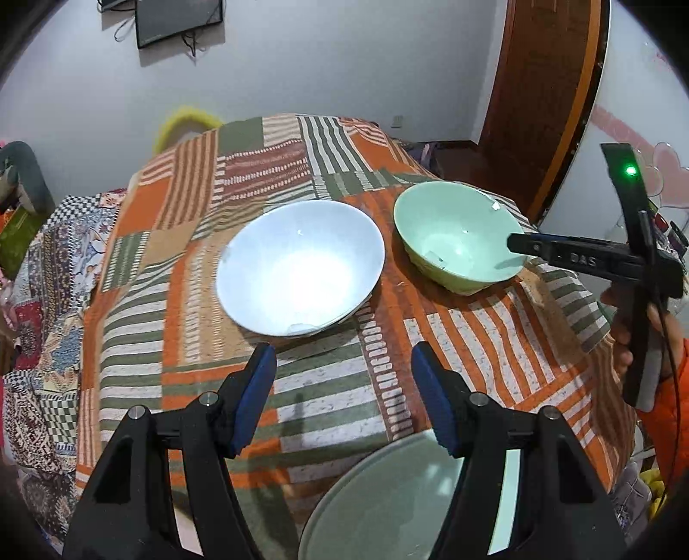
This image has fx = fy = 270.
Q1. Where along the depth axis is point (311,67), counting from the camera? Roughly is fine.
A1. 1.05 metres, roughly.

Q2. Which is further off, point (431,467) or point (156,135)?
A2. Point (156,135), I'd say.

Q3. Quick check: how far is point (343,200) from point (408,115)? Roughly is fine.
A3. Looks like 1.65 metres.

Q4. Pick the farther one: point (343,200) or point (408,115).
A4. Point (408,115) is the farther one.

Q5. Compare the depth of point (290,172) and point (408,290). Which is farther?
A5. Point (290,172) is the more distant one.

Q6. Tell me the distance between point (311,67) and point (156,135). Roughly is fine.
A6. Just about 0.87 metres.

